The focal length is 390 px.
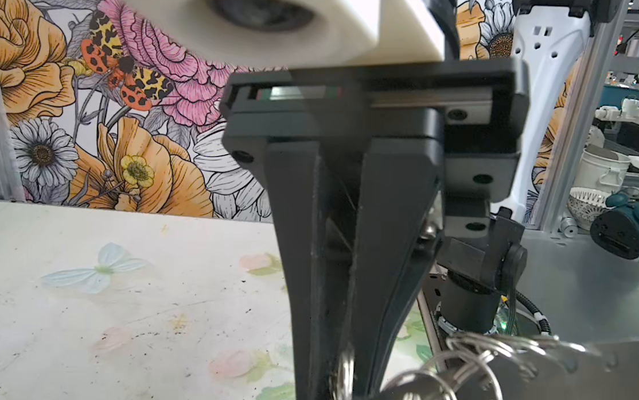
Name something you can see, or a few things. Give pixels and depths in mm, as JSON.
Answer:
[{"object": "teal clock", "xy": [622, 230], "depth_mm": 607}]

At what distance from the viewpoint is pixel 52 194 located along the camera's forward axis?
0.772 m

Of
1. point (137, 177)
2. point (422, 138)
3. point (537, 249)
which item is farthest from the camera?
point (137, 177)

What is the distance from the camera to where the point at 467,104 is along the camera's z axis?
11.2 centimetres

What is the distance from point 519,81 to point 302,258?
0.255 ft

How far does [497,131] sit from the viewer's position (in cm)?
11.8

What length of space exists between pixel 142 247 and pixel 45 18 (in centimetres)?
39.4

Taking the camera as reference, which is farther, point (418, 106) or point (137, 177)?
point (137, 177)

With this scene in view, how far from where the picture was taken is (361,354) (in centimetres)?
10.4

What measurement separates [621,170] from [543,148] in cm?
23.2

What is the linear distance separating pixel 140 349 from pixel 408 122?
39.8 centimetres

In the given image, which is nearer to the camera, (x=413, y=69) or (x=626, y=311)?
(x=413, y=69)

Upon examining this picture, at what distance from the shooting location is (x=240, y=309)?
471 mm

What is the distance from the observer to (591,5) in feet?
1.132

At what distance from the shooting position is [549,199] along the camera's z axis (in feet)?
2.256

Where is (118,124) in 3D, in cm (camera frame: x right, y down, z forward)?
(-35.2, -12.5, 71.7)

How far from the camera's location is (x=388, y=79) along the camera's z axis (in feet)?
0.383

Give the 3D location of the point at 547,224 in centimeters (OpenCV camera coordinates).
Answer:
(43.1, 4.2, 69.5)
